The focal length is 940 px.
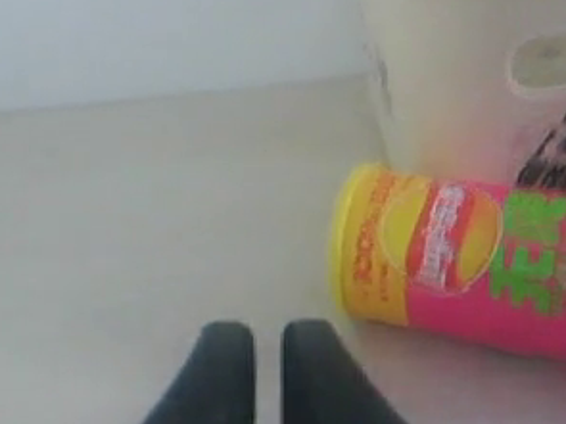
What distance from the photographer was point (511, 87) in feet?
1.40

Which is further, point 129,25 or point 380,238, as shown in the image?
point 129,25

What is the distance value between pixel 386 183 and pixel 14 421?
0.20m

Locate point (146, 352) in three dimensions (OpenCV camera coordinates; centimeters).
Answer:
(-6.6, 6.8, 46.1)

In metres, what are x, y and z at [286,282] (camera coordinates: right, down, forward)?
(0.002, 0.037, 0.495)

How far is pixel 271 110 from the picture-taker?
67.6 cm

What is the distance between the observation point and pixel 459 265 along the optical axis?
0.40 m

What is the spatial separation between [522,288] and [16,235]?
31.9 centimetres

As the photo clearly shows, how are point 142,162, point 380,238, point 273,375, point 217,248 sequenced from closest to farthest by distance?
point 273,375, point 380,238, point 217,248, point 142,162

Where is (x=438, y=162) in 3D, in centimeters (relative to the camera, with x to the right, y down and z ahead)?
(7.8, -2.5, 47.4)

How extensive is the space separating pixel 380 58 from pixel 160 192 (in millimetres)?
174

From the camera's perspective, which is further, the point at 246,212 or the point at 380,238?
the point at 246,212

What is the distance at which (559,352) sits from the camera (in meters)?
0.40

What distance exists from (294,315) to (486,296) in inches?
4.29

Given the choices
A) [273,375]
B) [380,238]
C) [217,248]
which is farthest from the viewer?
[217,248]

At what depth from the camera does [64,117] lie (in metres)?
0.72

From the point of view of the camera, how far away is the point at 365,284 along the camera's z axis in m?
0.42

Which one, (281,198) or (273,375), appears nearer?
(273,375)

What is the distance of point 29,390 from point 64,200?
0.596 ft

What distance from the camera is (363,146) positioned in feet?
2.00

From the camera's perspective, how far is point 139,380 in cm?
44.3

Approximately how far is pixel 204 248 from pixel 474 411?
192 mm

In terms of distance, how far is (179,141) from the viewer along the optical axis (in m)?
0.66
